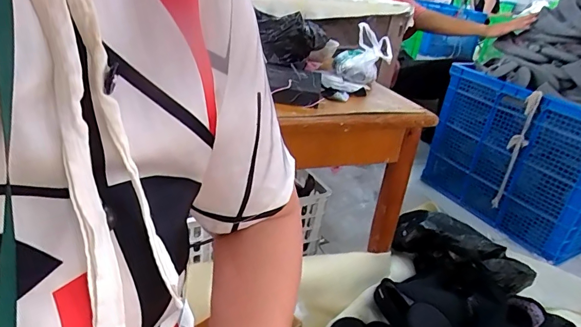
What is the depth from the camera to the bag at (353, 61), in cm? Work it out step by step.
Edge pixels: (369, 26), (325, 87)
True size across the line of sight: about 17.8 cm
Size in pixels = sqrt((369 - 325)^2 + (87 - 26)^2) = 75 px
Focal length: about 410 px
Distance = focal length * true size / size in pixels = 410 * 17.8 / 75 = 97.3 cm
